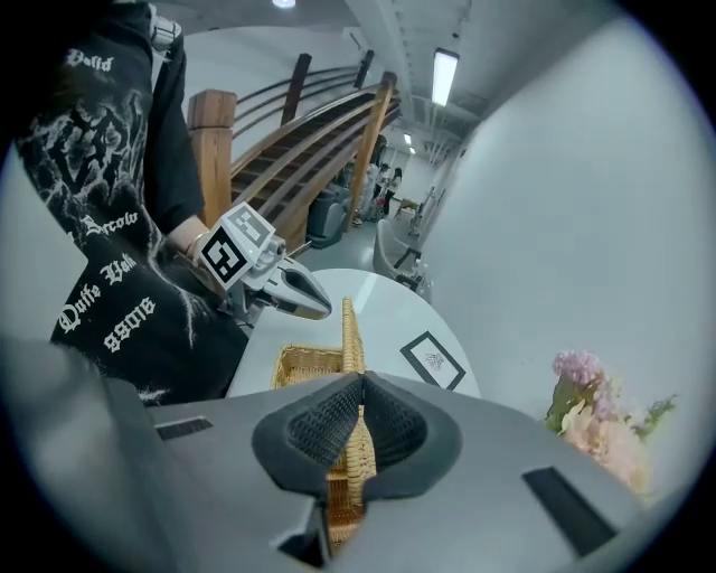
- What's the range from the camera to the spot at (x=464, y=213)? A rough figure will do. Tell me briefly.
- Measured from the camera, the spot at (x=464, y=213) is 48 inches away.
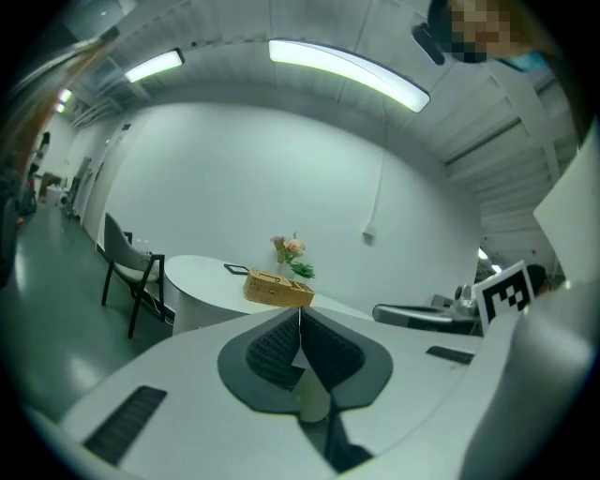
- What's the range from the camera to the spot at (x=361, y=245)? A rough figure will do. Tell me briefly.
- Measured from the camera, the spot at (x=361, y=245) is 42 inches away.
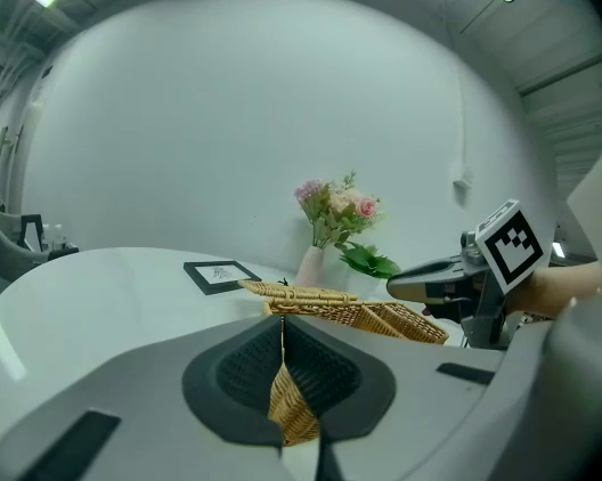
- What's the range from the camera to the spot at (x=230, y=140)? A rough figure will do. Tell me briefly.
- Measured from the camera, the spot at (x=230, y=140) is 20 inches away.
